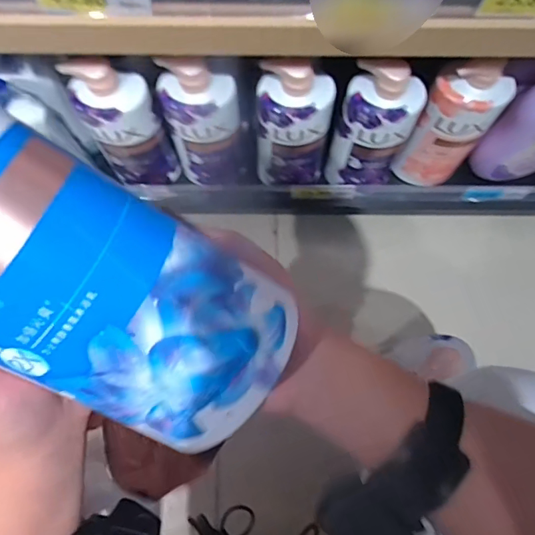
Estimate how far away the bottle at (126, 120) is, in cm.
61.5
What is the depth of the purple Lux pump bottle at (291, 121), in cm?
61.2
